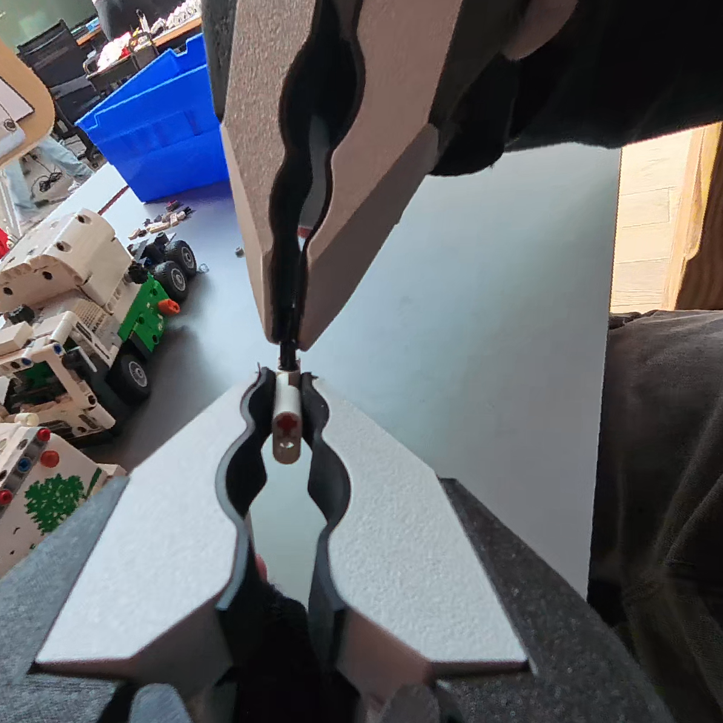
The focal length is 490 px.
Input: Distance of pixel (377, 155) from the lens in inches? Number only.
Output: 5.3
Input: Note to self: check how much farther pixel (113, 427) is from the camera than pixel (217, 632). I need it in inches. Number only.
Output: 8.0
Input: What's the z-distance of pixel (566, 556) from the camera in inches? Number only.
Output: 6.5
Input: Looking at this photo, what's the depth of pixel (639, 396) in inches? Number only.
Output: 14.9
Input: the camera and pixel (590, 687) more than 4.6 inches apart? Answer yes or no.
Output: No.
Input: Pixel (542, 599) — depth in inches? Number only.
Output: 2.9
Input: Pixel (217, 632) from pixel (639, 396), distance in inches? Number only.
Output: 15.0
